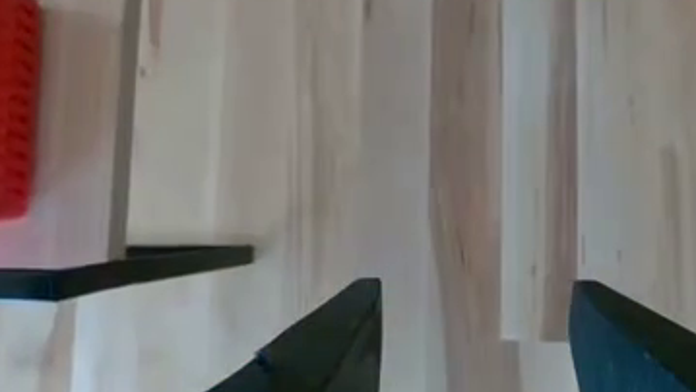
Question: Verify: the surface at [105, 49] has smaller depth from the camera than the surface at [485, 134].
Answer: yep

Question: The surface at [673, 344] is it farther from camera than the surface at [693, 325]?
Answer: nope

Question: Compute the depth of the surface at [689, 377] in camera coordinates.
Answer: 6.6 cm

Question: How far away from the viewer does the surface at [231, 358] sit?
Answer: 39.2 cm

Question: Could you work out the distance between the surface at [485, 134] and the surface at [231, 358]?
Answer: 20.5 cm

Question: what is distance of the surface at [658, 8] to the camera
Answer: 35.6 cm

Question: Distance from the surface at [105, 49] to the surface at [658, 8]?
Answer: 30.1 cm

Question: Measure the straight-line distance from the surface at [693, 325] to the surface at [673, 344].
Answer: 30.5 cm

